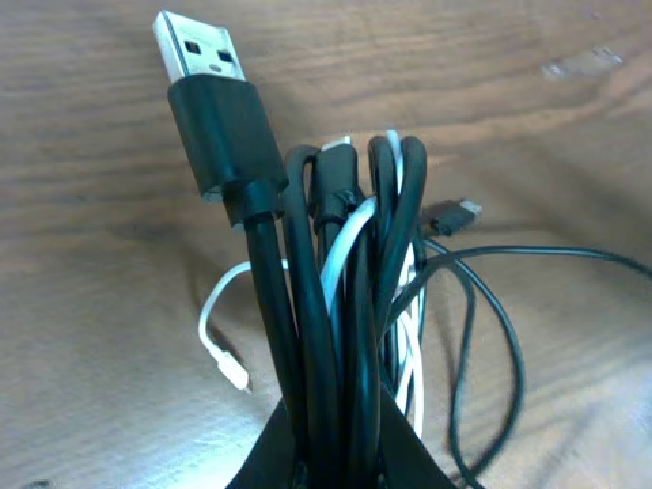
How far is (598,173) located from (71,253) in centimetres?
33.9

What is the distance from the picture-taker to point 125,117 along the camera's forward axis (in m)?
0.232

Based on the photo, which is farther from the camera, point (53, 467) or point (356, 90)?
point (356, 90)

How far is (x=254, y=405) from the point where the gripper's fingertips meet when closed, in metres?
0.141

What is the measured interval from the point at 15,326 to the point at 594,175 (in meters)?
0.362

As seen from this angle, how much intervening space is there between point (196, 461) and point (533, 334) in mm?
208

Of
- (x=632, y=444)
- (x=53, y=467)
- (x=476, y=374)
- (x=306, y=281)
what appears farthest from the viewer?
(x=632, y=444)

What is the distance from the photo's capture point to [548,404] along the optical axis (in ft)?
0.877

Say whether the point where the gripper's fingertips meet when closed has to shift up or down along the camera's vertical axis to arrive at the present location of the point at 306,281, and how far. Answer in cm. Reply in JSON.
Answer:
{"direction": "up", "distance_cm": 2.8}

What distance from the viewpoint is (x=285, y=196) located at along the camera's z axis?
88 millimetres

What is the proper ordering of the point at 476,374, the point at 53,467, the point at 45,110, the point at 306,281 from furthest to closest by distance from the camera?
the point at 476,374 > the point at 45,110 > the point at 53,467 > the point at 306,281

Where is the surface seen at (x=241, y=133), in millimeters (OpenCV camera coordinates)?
(-17, -22, 88)

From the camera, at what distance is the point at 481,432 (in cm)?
25.2

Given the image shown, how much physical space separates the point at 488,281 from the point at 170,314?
0.609 feet

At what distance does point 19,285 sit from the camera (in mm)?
205

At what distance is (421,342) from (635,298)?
0.169 meters

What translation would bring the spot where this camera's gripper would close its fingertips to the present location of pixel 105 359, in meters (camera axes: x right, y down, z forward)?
(-0.105, 0.020, 0.113)

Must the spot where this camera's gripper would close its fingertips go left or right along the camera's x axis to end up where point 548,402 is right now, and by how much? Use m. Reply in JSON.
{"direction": "right", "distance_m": 0.136}

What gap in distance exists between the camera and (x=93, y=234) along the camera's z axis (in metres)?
0.217

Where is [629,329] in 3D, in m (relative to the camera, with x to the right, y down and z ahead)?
(0.208, 0.058, 0.295)

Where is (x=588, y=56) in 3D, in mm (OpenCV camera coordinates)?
(202, -145, 332)

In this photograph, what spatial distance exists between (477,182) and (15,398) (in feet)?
0.897

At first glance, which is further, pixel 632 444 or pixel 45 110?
pixel 632 444

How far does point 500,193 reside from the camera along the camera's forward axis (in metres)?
0.286

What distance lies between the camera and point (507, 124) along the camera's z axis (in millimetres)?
299

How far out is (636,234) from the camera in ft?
1.024

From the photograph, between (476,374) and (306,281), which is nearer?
(306,281)
